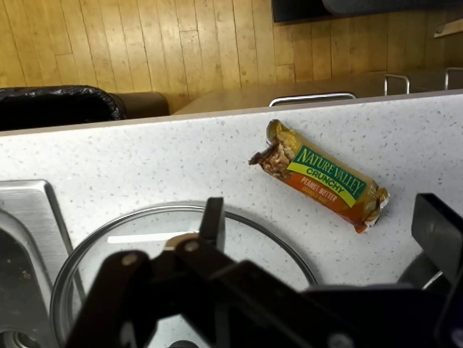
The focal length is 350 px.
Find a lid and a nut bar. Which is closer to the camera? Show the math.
Lid: at (141, 230), depth: about 34.1 cm
Nut bar: at (293, 161), depth: about 28.9 cm
Comparison: 28.9 < 34.1
Answer: nut bar
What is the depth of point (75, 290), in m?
0.363
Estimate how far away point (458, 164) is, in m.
0.315
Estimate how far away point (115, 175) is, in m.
0.325
